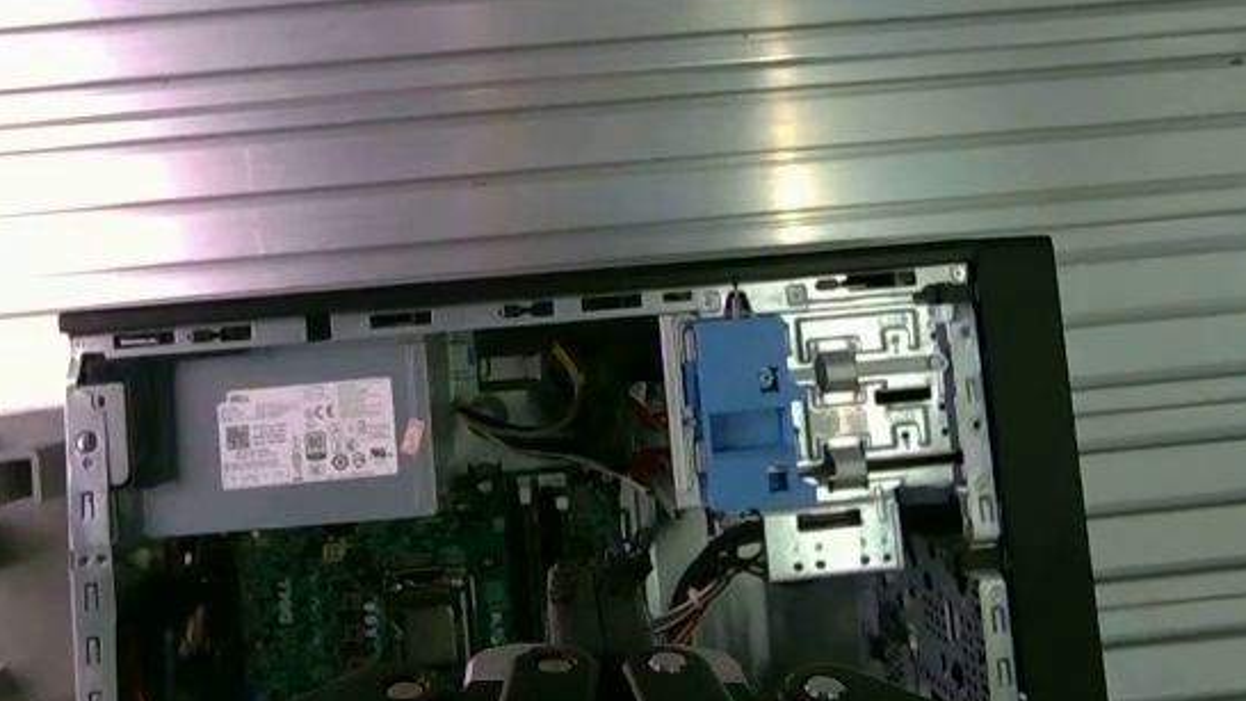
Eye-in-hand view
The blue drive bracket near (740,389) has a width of four centimetres.
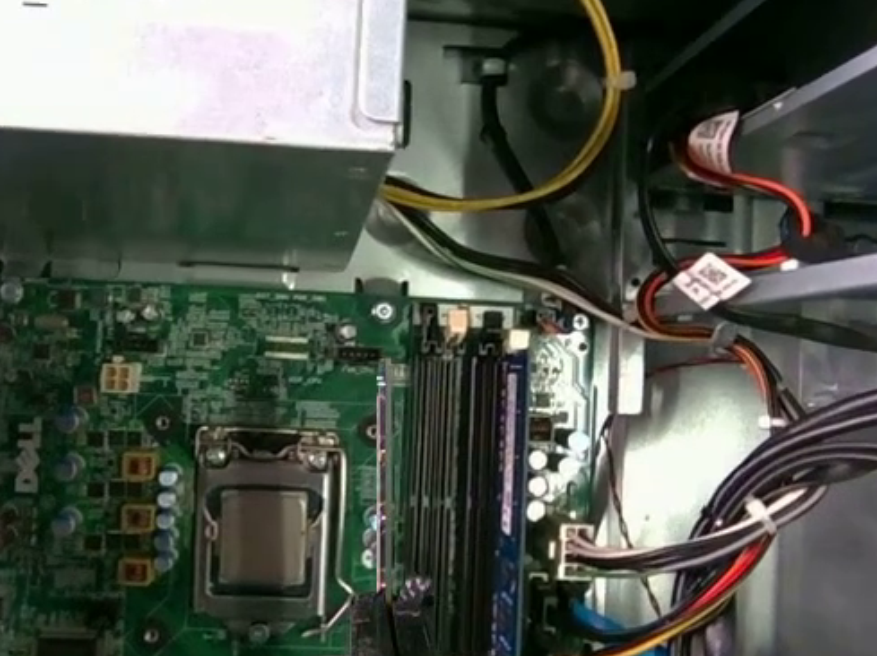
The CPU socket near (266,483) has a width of five centimetres.
